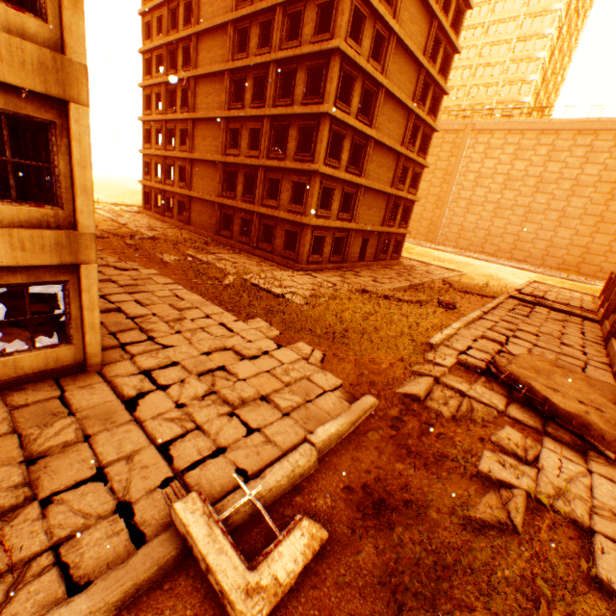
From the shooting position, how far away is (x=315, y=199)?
64.0 feet

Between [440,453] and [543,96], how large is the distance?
247 feet

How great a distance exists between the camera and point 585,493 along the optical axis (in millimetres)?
5383

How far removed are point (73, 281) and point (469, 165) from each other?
2189 inches

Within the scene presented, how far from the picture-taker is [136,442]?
5688 mm

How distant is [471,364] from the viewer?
9.70 metres

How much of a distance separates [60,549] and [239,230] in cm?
2265

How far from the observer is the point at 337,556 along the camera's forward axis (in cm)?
468

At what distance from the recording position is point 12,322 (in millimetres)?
7918

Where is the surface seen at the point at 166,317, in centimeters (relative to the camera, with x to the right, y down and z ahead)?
(-501, 32, 1087)

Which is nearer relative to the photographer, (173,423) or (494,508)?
(494,508)

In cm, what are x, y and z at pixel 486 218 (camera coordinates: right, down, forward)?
(2752, -1387, 4747)

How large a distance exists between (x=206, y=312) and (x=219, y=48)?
2277 centimetres

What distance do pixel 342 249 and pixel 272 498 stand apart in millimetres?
20267

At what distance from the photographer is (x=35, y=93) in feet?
17.4

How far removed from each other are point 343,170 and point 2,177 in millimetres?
17195

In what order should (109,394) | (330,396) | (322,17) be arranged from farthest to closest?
(322,17), (330,396), (109,394)

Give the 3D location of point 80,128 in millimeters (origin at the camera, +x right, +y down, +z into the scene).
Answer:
(-4290, -3383, 5805)

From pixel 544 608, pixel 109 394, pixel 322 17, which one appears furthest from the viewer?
pixel 322 17

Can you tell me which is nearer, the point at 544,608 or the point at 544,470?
the point at 544,608

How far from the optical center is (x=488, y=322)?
1465cm

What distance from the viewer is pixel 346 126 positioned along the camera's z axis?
19469 millimetres

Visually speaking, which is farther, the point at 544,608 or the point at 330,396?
the point at 330,396
